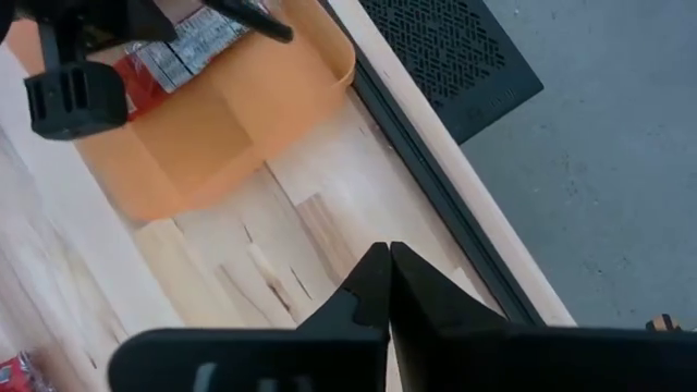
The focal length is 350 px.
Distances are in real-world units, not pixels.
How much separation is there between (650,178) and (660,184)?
3.6 cm

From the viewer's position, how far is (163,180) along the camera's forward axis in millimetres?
309

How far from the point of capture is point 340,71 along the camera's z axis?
290 mm

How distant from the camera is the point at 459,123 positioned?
57.7cm

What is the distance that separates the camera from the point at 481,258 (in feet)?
0.960

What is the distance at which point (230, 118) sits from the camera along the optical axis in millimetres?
306

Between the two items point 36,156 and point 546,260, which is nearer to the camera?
point 36,156

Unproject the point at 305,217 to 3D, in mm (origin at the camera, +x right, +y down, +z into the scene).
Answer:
(-39, 17, 308)

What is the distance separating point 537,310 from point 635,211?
111.5 centimetres

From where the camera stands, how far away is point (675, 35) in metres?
1.166

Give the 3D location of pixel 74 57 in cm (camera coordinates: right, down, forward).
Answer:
(-15.9, -8.1, 20.0)

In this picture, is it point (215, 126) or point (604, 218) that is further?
point (604, 218)

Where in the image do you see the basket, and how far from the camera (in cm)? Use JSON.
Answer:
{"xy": [218, 120], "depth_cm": 30.7}

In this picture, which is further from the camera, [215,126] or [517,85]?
[517,85]

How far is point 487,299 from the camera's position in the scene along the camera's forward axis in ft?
0.990

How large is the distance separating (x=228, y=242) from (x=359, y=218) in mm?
117

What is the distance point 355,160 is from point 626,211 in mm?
1186

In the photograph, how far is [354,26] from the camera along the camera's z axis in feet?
0.986
